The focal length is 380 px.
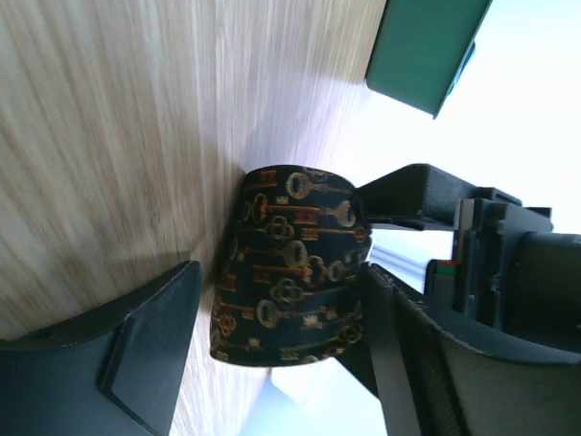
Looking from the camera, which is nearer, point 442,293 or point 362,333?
point 442,293

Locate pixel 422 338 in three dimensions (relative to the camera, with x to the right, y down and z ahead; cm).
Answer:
(3.0, 2.8, 8.6)

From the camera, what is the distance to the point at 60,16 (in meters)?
0.060

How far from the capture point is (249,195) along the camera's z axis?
0.160 metres

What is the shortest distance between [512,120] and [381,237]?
1.385ft

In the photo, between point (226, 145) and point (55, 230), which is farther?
point (226, 145)

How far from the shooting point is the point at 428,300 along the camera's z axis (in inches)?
3.89

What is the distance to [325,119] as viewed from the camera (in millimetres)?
293

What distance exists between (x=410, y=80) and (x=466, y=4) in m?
0.079

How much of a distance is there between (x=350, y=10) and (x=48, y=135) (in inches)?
8.57

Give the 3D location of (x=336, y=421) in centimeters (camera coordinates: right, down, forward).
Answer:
(9.1, 40.5, 74.4)

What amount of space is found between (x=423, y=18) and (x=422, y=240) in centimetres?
67.2

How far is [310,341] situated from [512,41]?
63.4 centimetres

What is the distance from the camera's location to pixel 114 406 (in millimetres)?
76

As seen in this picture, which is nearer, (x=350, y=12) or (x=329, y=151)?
(x=350, y=12)

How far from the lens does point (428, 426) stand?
0.082 metres

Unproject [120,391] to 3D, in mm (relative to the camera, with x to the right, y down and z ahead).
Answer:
(-36, 37, 78)

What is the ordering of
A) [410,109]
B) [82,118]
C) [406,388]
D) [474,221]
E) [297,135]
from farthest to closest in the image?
[410,109] > [297,135] > [474,221] > [406,388] > [82,118]

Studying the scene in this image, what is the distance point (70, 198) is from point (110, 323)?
0.089 ft

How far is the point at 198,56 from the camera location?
0.100 meters

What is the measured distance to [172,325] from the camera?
0.111 metres

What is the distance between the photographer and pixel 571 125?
62.2cm

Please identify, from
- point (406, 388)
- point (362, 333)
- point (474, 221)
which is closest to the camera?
point (406, 388)
